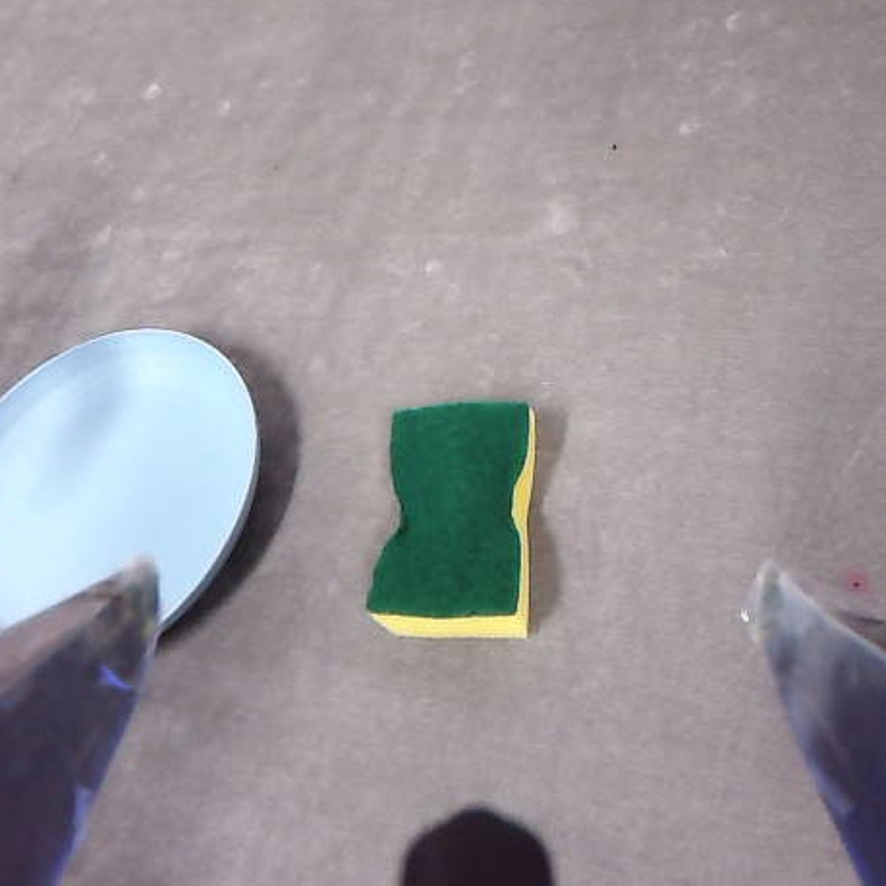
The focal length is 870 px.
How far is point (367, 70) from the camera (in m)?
0.601
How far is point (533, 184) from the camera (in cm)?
50.0
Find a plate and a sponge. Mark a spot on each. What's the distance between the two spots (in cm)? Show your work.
Plate: at (120, 456), depth ≈ 49.0 cm
Sponge: at (450, 578), depth ≈ 36.1 cm
Offset across the image ≈ 19.3 cm
Depth offset = 49.0 − 36.1 = 12.9 cm
Straight-line distance = √(offset across the image² + depth offset²) = √(19.3² + 12.9²) = 23.2 cm
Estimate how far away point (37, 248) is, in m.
0.618
